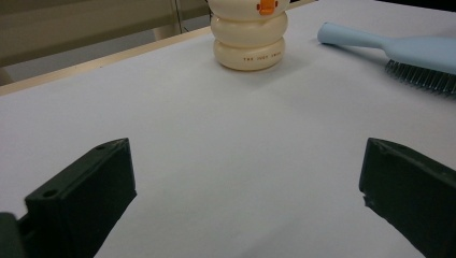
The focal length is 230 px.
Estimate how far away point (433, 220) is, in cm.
6.1
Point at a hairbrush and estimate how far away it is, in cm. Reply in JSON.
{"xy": [397, 53], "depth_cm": 28.2}
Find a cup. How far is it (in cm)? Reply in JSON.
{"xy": [248, 34], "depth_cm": 28.8}
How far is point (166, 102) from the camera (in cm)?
28.3
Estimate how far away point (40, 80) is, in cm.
37.2
